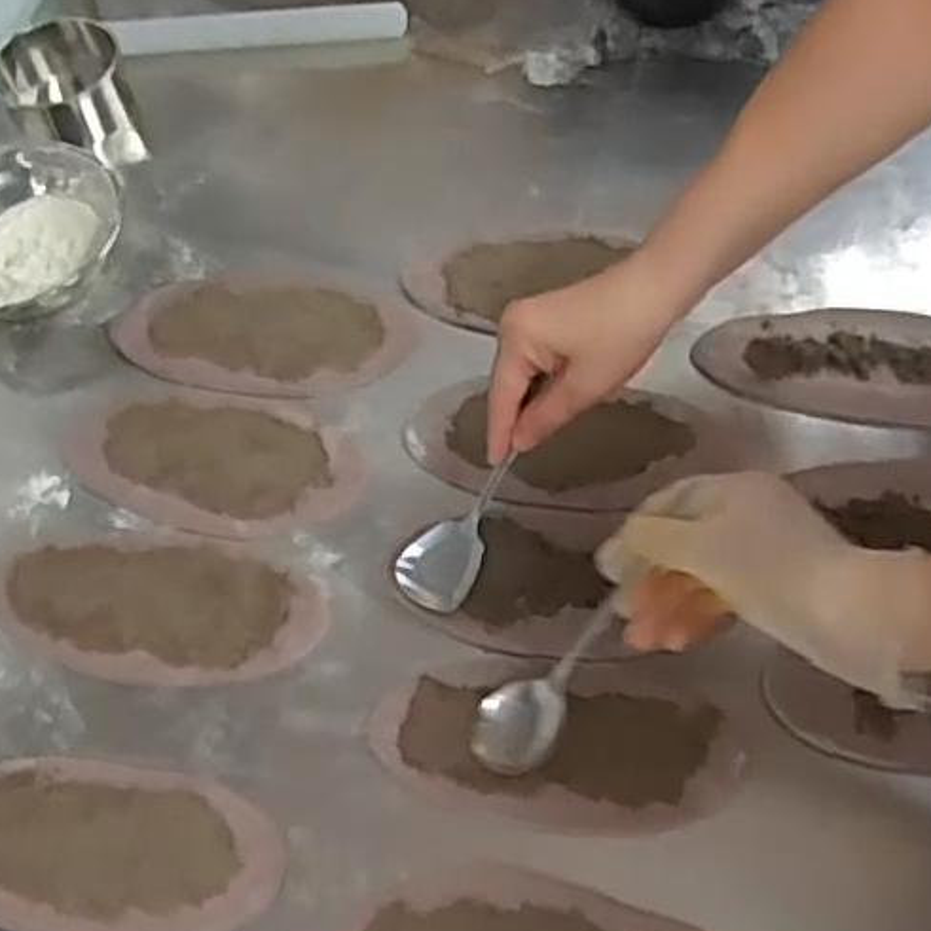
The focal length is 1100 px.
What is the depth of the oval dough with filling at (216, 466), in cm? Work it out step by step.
Edges: (65, 445), (361, 484)
Real size ≈ 18.4 cm
Apparent size = √((361 - 65)² + (484 - 445)²) = 299 px
Distance from the camera = focal length · real size / apparent size = 1100 · 18.4 / 299 = 67.7 cm
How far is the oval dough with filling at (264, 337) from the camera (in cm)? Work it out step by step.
Edges: (109, 335), (418, 335)
Real size ≈ 20.3 cm
Apparent size = 418 - 109 = 309 px
Distance from the camera = focal length · real size / apparent size = 1100 · 20.3 / 309 = 72.3 cm
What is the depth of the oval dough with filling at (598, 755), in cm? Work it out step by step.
Edges: (367, 733), (746, 760)
Real size ≈ 19.5 cm
Apparent size = √((746 - 367)² + (760 - 733)²) = 380 px
Distance from the camera = focal length · real size / apparent size = 1100 · 19.5 / 380 = 56.4 cm
